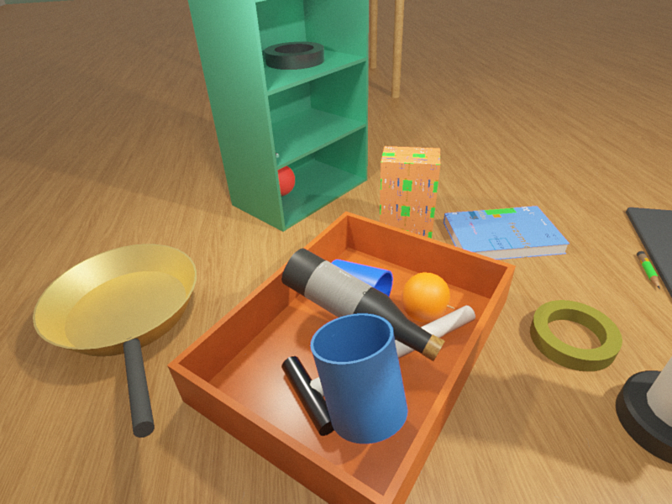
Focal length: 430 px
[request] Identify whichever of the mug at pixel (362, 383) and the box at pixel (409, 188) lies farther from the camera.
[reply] I'd go with the box.
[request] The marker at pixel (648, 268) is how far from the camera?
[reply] Maybe 72.4 centimetres.
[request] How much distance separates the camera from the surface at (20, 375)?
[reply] It's 61.4 centimetres away.
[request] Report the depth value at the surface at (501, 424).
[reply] Looks like 52.6 centimetres.
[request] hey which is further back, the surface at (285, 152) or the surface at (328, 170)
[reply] The surface at (328, 170) is more distant.
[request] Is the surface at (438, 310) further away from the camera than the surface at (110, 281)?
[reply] no
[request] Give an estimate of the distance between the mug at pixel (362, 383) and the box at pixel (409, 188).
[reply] They're about 42.0 centimetres apart.
